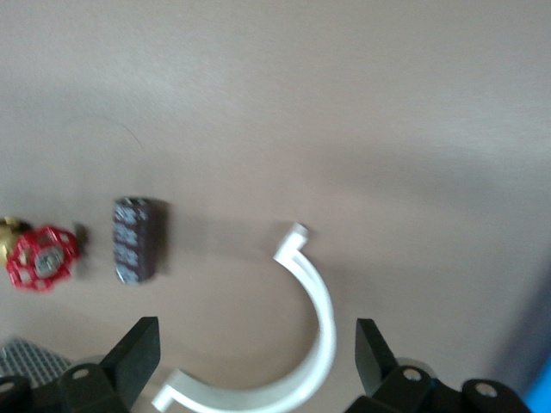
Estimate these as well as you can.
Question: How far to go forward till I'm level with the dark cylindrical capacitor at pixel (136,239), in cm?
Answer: Approximately 7.8 cm.

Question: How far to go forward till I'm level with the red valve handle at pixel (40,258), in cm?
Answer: Approximately 7.8 cm.

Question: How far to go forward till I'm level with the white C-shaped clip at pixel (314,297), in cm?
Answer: Approximately 7.6 cm.

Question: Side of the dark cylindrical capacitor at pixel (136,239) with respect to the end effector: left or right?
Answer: Left.

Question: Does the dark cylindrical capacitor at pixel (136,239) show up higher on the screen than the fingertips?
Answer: Yes.

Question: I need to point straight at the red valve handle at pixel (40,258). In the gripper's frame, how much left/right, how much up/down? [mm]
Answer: 162 mm left / 20 mm up.

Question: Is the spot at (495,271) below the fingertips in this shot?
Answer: No.

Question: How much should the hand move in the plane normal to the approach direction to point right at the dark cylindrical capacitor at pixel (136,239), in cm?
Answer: 9.2 cm left / 3.4 cm up.

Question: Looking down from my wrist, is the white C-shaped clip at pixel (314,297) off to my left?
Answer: No.

